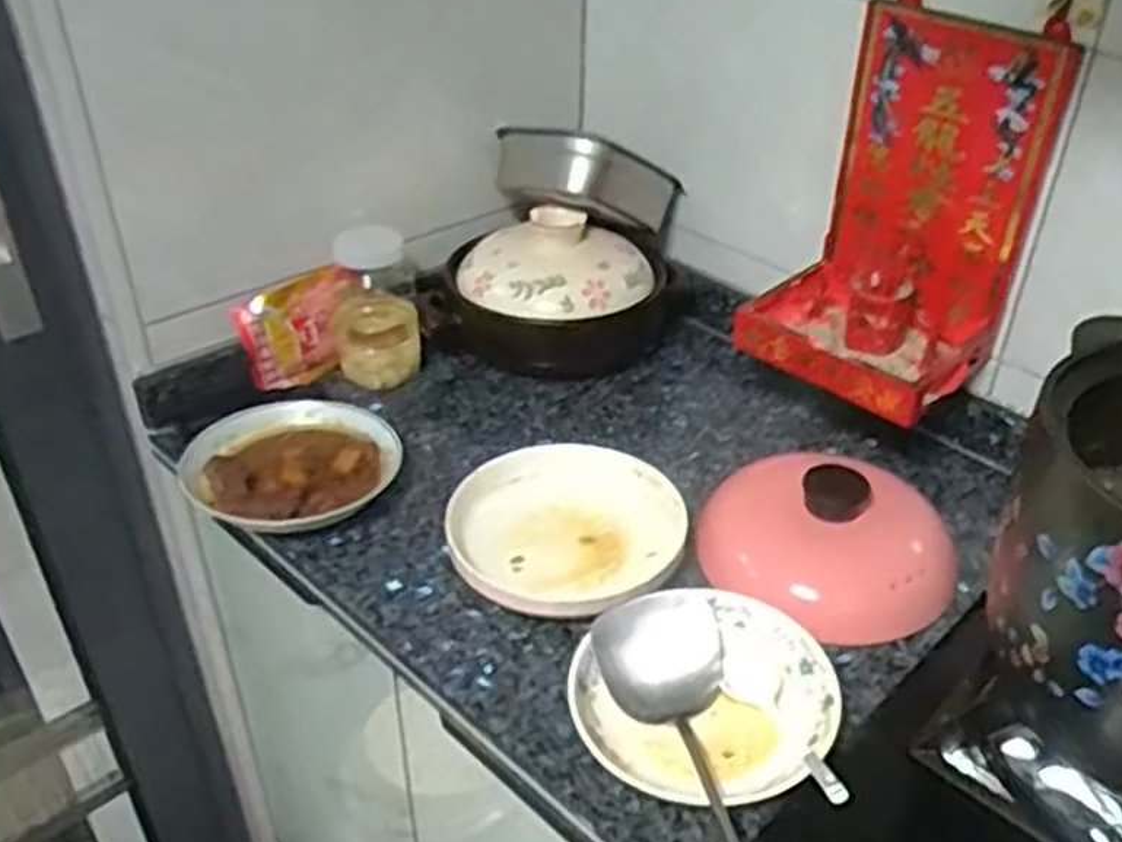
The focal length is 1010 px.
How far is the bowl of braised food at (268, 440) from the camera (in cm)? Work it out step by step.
Edges: (178, 466), (401, 466)
True span ≈ 21.6 cm
Span in pixels = 401 − 178 = 223 px
Depth = focal length × true span ÷ span in pixels = 1010 × 21.6 ÷ 223 = 97.8 cm
